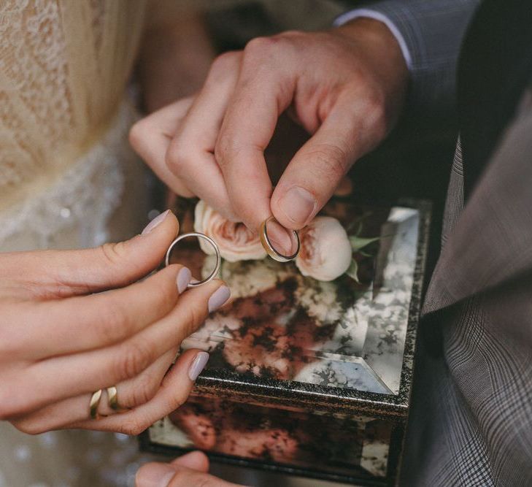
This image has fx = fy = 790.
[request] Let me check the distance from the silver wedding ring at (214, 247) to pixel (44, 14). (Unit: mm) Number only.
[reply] 108
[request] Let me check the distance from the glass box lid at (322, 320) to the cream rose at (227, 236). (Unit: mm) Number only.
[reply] 51
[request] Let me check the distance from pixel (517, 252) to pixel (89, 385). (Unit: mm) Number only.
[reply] 135
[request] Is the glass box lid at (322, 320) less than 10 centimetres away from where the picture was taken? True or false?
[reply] false
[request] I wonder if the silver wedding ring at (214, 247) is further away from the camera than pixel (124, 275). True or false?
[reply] true
